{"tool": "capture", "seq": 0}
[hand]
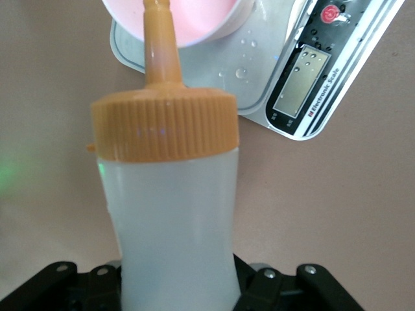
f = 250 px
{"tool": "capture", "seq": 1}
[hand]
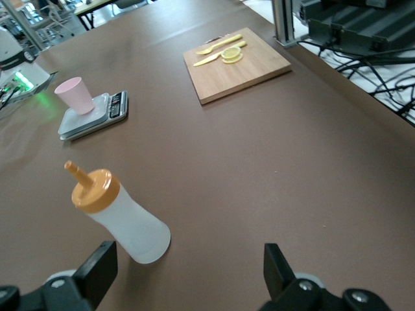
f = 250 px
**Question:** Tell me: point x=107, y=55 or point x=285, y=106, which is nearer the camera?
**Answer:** point x=285, y=106

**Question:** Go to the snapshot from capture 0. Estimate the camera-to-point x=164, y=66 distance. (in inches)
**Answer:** 3.2

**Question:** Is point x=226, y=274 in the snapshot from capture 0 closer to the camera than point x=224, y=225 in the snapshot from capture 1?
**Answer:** yes

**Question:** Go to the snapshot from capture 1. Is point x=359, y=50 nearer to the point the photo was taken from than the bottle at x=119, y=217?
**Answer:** no

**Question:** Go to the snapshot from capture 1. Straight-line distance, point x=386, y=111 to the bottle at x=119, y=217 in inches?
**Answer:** 18.5

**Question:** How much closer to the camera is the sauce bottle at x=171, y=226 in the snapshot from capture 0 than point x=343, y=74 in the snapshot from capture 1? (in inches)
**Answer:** 18.8

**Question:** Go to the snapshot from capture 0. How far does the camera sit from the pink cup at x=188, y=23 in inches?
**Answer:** 7.3

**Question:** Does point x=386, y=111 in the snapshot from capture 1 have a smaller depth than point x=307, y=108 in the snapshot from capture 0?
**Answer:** no

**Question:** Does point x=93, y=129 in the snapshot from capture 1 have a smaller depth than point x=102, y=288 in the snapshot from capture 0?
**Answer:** no

